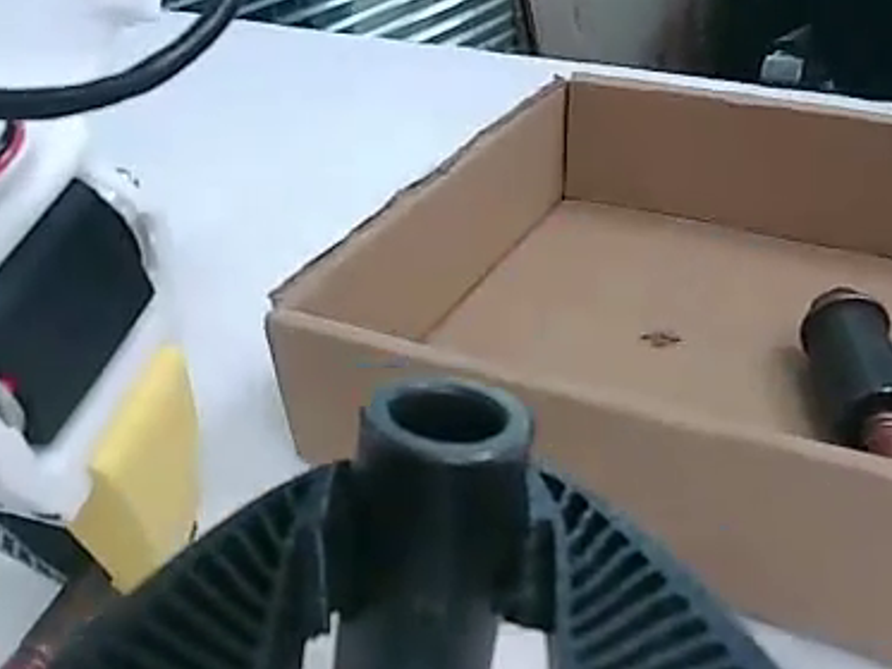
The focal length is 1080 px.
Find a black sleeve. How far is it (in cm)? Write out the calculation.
Position in the image: (429, 581)
Endpoints: (339, 547), (527, 560)
Size in the image = √((527 − 339)² + (560 − 547)²) = 188 px
Physical size ≈ 2.1 cm
Depth = focal length × physical size ÷ size in the image = 1080 × 2.1 ÷ 188 = 12.1 cm
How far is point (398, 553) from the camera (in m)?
0.116
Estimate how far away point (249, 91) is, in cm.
45.9
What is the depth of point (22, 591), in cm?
22.2
